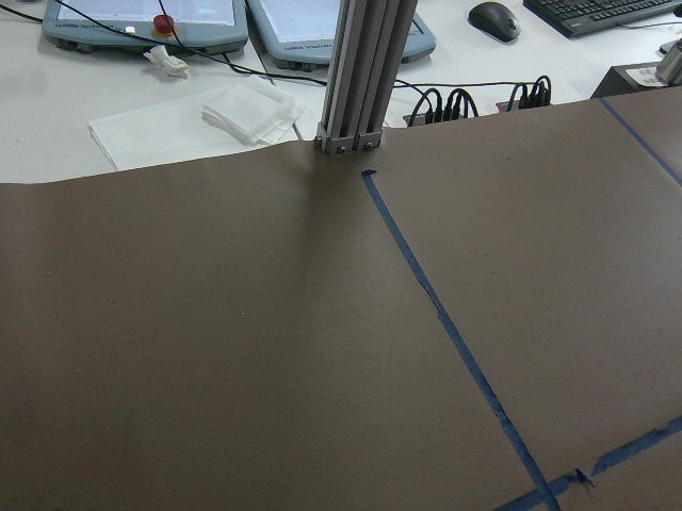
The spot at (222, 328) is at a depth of 41.2 cm.
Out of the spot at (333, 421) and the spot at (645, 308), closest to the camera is the spot at (333, 421).
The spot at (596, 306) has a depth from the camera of 48.9 cm.
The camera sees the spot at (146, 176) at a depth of 49.2 cm.
